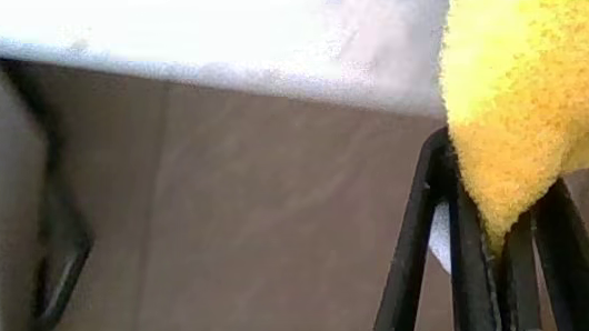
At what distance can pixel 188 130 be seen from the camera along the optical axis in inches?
41.08

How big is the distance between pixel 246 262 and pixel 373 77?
103.8cm

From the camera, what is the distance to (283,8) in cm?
11.7

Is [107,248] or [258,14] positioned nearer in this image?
[258,14]

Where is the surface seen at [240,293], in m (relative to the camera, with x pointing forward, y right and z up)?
(1.167, -0.081, -0.204)

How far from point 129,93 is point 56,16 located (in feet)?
3.000

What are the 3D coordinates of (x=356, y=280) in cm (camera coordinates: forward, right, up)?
(119.5, 10.5, -19.1)

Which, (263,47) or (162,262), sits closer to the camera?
(263,47)

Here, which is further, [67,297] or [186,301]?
[186,301]

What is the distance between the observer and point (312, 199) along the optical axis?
44.17 inches

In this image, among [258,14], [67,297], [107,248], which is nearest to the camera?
[258,14]

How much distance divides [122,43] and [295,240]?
1037 millimetres

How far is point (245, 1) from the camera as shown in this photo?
116mm

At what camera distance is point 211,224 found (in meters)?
1.113

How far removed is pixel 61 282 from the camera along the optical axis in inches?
34.80

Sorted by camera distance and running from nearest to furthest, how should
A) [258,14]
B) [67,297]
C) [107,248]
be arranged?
[258,14] → [67,297] → [107,248]

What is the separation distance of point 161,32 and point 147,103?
921 millimetres

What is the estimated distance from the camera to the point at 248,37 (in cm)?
11.9

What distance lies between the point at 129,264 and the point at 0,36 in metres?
1.023

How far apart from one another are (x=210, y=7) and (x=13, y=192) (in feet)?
2.382

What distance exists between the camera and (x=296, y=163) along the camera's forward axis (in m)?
1.094

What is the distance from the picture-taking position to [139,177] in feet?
3.476

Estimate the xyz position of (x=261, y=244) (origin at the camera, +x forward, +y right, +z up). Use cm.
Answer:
(113.9, -4.7, -12.3)
